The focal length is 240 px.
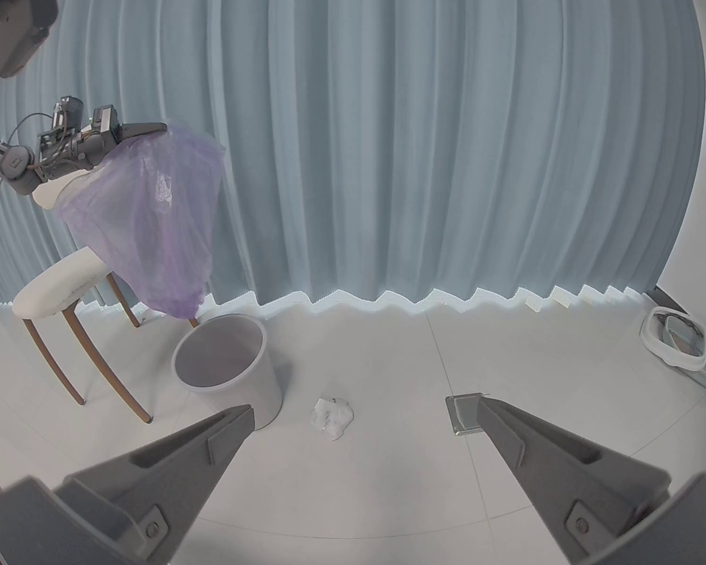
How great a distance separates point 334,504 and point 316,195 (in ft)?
2.757

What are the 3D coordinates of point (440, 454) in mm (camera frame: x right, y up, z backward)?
(205, -410, -482)

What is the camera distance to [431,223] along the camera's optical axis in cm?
76.1

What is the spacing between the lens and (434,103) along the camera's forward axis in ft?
1.843

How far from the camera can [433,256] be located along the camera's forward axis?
0.852 metres

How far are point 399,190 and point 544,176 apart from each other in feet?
1.649

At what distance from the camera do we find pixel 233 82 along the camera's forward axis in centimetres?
55.2

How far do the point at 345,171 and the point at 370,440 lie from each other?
2.530 feet

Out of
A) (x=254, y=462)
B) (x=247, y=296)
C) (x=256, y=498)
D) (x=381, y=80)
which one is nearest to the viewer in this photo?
(x=256, y=498)

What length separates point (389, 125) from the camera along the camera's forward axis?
0.644 metres

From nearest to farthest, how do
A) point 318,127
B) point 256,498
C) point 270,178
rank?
1. point 256,498
2. point 318,127
3. point 270,178

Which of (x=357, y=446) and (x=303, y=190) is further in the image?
(x=303, y=190)

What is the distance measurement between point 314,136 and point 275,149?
14.9cm

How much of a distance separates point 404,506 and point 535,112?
111.5 cm

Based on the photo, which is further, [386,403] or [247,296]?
[247,296]

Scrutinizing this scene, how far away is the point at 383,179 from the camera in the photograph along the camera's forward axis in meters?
0.714

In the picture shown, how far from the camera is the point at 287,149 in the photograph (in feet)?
2.286

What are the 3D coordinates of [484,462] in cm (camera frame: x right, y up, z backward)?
(30.7, -42.7, -44.5)

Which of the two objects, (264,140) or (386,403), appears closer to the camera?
(386,403)

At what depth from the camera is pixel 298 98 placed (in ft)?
1.878

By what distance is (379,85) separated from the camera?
55.5cm

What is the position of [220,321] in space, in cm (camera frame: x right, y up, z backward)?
(-34.3, -9.7, -58.4)

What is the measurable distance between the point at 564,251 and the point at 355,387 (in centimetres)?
93.4
